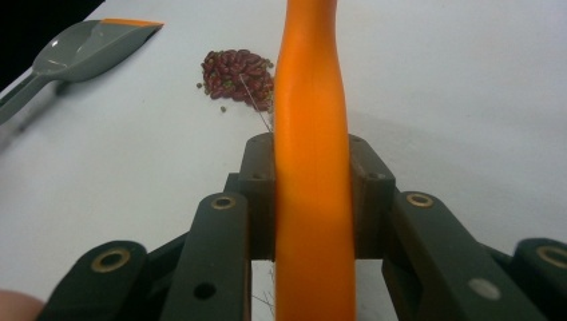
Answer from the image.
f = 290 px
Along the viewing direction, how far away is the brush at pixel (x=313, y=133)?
Around 7.7 centimetres.

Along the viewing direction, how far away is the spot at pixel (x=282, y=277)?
Around 8.0 centimetres.

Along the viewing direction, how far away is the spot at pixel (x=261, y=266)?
Around 17.0 centimetres.

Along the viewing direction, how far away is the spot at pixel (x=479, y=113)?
Around 17.1 centimetres.

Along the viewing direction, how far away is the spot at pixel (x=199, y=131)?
Around 25.4 centimetres.

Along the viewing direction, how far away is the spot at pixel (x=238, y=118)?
Around 24.5 centimetres.

